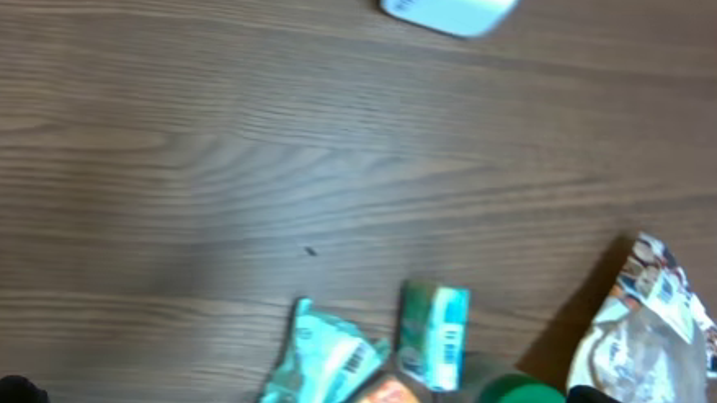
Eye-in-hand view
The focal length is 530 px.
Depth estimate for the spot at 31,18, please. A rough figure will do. 366 mm.
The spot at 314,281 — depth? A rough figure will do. 415 mm.
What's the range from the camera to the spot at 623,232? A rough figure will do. 491 mm.
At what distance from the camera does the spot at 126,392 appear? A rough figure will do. 373 mm.
